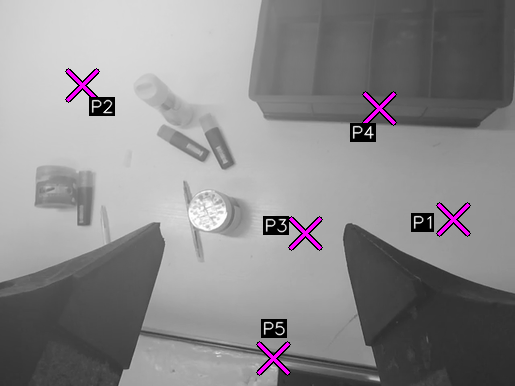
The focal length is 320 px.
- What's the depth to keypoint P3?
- 502 mm
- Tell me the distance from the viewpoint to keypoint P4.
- 452 mm
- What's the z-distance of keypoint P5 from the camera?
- 477 mm
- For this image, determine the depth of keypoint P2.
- 652 mm
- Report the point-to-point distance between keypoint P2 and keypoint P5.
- 641 mm
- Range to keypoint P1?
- 459 mm
